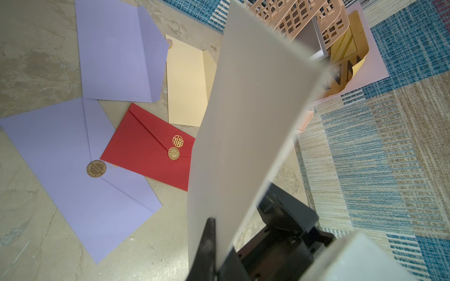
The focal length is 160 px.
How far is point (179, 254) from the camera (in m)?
0.288
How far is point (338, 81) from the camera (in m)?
0.487
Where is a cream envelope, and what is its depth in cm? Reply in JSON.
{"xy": [191, 63], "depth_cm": 41.5}
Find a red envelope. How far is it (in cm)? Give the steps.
Pixel: (144, 138)
Opposite edges: (143, 175), (164, 121)
Size in the image = sqrt((164 - 143)^2 + (175 - 121)^2) = 58 px
Physical size: about 10.7 cm
Distance from the camera = focal length * physical size / size in the image = 160 * 10.7 / 58 = 29.5 cm
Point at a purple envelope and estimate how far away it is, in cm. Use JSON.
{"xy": [122, 44], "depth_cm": 31.6}
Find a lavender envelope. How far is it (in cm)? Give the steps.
Pixel: (60, 136)
Opposite edges: (45, 107), (131, 232)
Size in the image = sqrt((131 - 45)^2 + (232 - 107)^2) = 152 px
Physical size: about 21.7 cm
Distance from the camera = focal length * physical size / size in the image = 160 * 21.7 / 152 = 22.8 cm
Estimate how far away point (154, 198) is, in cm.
28.4
